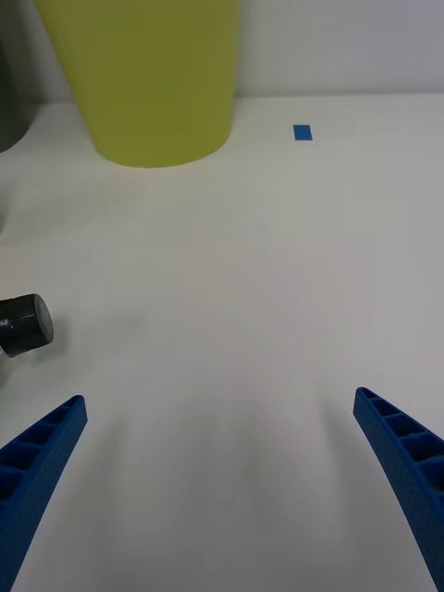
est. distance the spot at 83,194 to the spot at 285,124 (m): 0.269
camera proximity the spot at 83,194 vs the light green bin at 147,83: light green bin at 147,83
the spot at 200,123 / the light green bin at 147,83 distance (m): 0.061
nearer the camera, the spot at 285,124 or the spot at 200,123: spot at 200,123
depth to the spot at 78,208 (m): 0.339
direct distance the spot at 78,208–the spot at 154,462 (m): 0.249
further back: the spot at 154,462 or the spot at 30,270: spot at 30,270
